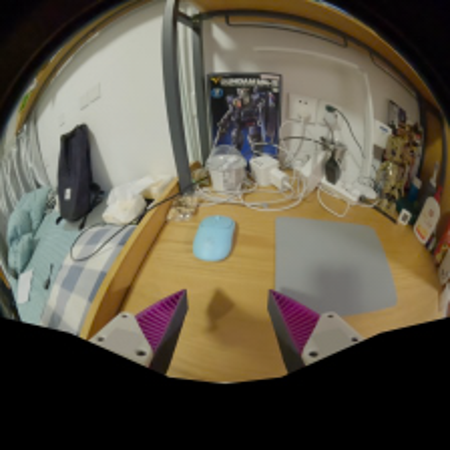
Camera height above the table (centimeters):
24.0
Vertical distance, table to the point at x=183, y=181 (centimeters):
4.6
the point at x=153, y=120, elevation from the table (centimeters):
18.1
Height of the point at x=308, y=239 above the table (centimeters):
0.0
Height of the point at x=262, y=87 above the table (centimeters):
26.3
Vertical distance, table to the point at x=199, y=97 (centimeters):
23.8
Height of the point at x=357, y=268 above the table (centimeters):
0.0
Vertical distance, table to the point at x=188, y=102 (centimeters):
22.4
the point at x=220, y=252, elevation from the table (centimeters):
1.9
